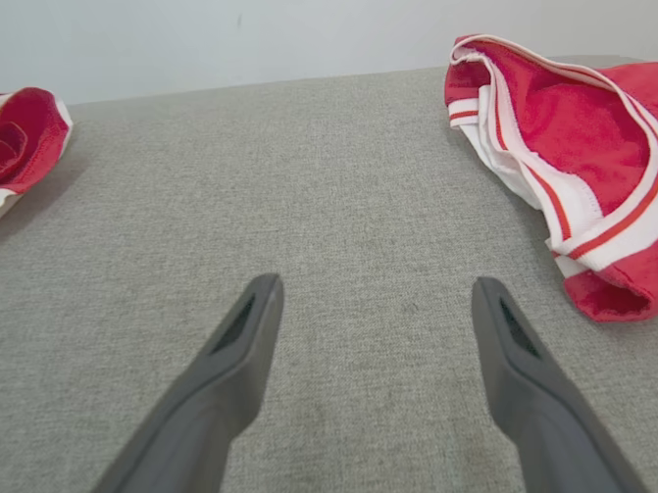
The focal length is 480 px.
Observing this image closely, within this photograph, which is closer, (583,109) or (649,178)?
(649,178)

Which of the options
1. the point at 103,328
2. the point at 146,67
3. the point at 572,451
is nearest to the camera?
the point at 572,451

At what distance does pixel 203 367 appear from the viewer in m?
0.08

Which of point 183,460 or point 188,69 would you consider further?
point 188,69

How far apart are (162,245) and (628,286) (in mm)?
188

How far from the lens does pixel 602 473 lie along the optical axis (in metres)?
0.06

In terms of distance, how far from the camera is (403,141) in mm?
278

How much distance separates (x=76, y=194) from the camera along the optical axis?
0.879 feet

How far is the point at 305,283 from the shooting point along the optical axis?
0.654ft

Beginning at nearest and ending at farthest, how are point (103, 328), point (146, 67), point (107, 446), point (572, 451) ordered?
point (572, 451) → point (107, 446) → point (103, 328) → point (146, 67)

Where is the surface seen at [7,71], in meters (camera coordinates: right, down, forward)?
(-0.424, -0.233, 0.667)

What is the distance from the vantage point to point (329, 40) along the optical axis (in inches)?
24.97

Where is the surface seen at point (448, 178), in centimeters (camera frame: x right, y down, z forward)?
(6.2, -3.5, 24.3)

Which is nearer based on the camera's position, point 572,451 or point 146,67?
point 572,451

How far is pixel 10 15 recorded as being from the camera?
2.031ft

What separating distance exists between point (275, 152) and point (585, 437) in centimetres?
24.0

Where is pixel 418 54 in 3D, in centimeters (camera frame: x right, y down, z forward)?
(12.3, -26.5, 64.5)

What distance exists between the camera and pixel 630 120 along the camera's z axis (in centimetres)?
20.6

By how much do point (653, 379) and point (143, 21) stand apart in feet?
2.19

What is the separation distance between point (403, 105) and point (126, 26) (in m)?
0.47

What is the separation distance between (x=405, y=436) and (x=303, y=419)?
3.3cm

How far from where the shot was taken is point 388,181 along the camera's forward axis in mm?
246

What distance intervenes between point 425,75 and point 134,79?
1.521ft
